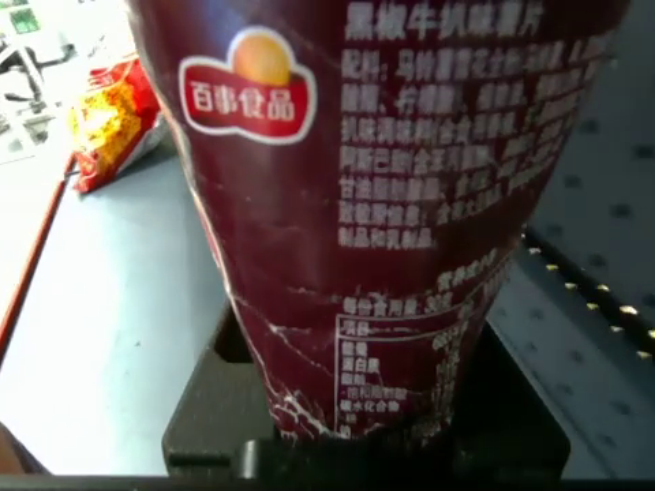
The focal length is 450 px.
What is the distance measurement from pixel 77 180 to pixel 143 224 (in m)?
0.14

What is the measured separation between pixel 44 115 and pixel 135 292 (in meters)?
3.40

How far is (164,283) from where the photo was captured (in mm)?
309

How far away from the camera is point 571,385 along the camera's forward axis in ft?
0.66

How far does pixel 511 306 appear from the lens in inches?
9.12

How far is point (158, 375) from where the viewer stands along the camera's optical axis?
0.25 metres

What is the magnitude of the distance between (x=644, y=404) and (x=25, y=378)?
312 millimetres

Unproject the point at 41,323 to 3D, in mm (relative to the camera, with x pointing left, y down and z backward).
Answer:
(194, 54, -291)

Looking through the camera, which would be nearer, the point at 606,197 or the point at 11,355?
the point at 606,197

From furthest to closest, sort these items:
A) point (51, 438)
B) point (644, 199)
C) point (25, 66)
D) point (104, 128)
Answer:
point (25, 66) → point (104, 128) → point (51, 438) → point (644, 199)

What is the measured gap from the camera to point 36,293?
0.32 meters

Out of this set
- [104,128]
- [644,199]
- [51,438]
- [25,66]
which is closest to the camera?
[644,199]

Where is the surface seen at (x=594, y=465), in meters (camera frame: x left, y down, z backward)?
(-0.111, 0.092, -0.192)

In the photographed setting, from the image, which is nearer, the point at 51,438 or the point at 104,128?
the point at 51,438

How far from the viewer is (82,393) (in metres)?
0.24

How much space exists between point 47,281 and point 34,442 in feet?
0.46

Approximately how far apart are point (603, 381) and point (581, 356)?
0.039ft

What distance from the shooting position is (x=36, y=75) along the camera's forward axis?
10.070 feet

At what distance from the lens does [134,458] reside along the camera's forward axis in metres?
0.21

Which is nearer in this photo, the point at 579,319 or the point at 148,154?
the point at 579,319

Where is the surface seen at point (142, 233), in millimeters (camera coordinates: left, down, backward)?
(153, -9, -360)

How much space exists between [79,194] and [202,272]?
7.98 inches

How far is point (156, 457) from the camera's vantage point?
0.21 meters
